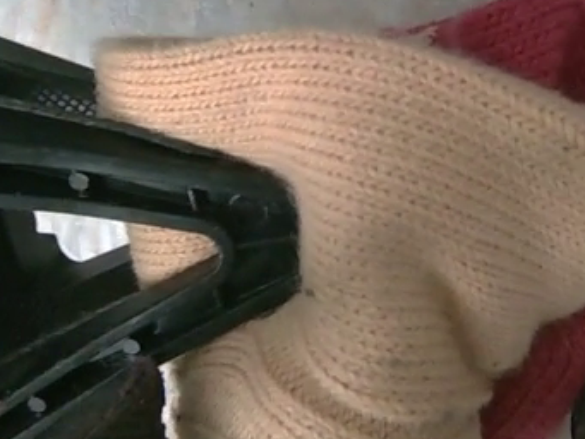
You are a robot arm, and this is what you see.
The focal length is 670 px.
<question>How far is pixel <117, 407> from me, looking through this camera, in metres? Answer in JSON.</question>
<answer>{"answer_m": 0.082}</answer>
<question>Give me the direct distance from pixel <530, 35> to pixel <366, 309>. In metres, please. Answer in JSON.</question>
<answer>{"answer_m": 0.036}</answer>
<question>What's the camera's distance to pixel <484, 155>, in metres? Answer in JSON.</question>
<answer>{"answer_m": 0.070}</answer>
